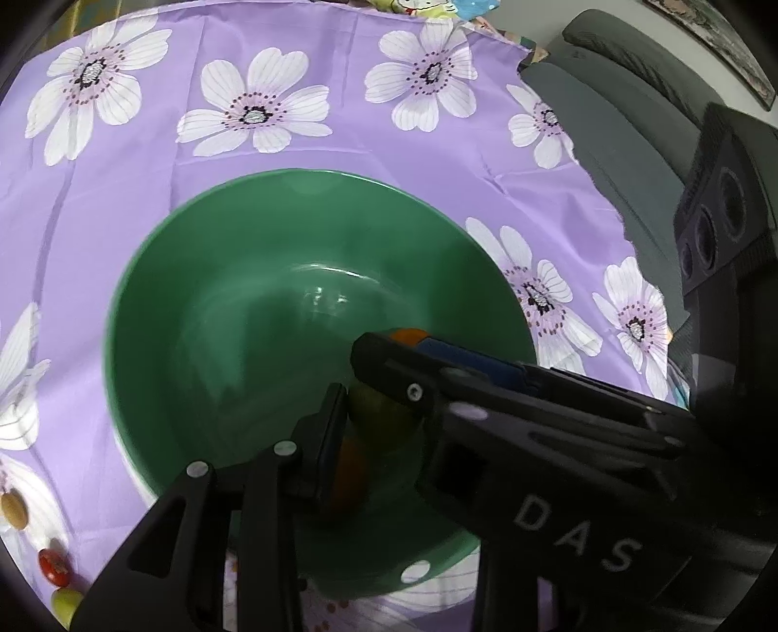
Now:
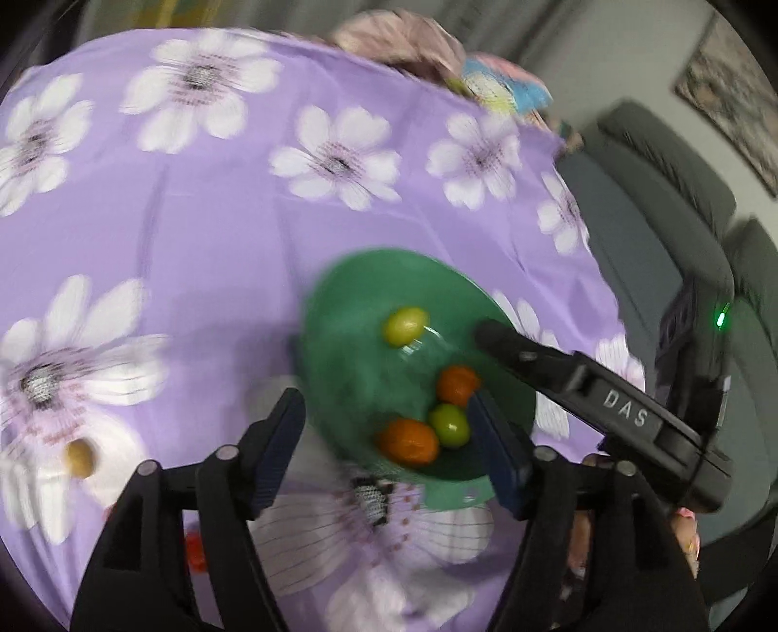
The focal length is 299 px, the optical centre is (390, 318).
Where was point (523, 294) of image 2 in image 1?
[507, 219]
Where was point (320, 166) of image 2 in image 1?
[236, 121]
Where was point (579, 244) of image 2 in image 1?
[563, 155]
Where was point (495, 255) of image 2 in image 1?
[464, 179]
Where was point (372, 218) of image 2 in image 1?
[291, 156]
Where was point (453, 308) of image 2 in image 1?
[390, 241]
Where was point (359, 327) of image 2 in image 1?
[255, 295]
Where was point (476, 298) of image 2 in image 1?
[419, 219]
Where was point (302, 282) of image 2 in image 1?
hidden
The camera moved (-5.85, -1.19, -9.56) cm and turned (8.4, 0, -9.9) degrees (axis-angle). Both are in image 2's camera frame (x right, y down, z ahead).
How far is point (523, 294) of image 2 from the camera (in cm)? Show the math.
Same point in image 1: (507, 219)
Lens distortion: too large to triangulate
Depth by eye ~ 52.7 cm
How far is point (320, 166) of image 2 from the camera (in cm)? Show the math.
Same point in image 1: (236, 121)
Lens distortion: too large to triangulate
Depth by eye ~ 45.3 cm
